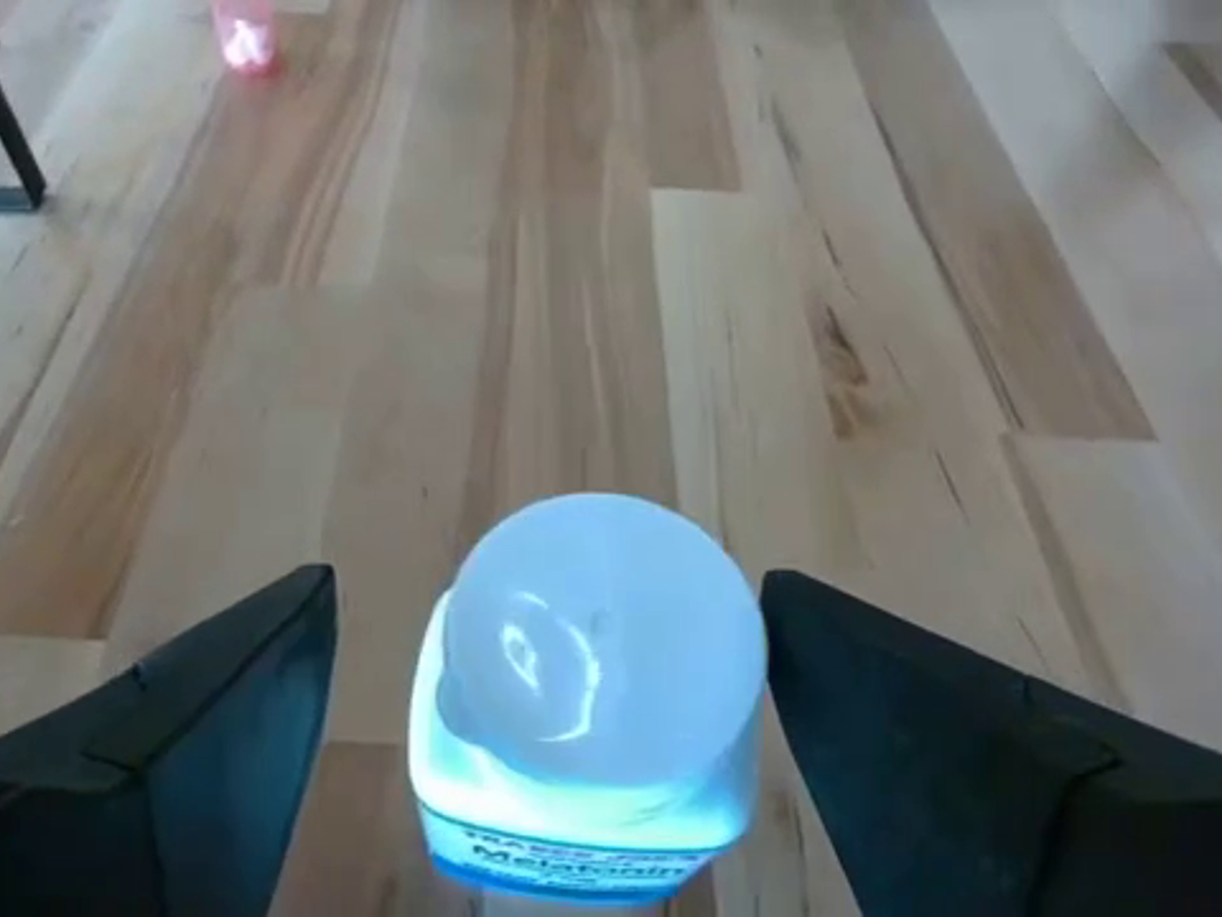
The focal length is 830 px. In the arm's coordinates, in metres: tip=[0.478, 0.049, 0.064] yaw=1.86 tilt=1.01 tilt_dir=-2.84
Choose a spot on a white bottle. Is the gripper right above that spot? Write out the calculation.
White bottle: at (594, 648)
Where the gripper would land: (566, 609)
Offset right in the image: about 0.003 m
Offset up in the image: about -0.009 m
Image right, in the arm's axes = (cos(yaw), sin(yaw)) = (cos(1.86), sin(1.86)) = (-0.285, 0.958)
Image up, in the arm's axes = (-sin(yaw), cos(yaw)) = (-0.958, -0.285)
Move = offset right * image right + offset up * image up = 0.003 * (-0.285, 0.958) + (-0.009) * (-0.958, -0.285) = (0.008, 0.005) m
New position = tip + move = (0.478, 0.049) + (0.008, 0.005) = (0.486, 0.054) m
Length of the move = sqrt(0.008^2 + 0.005^2) = 0.009 m
Lined up (within 0.02 m)? 0.009 < 0.02, so yes
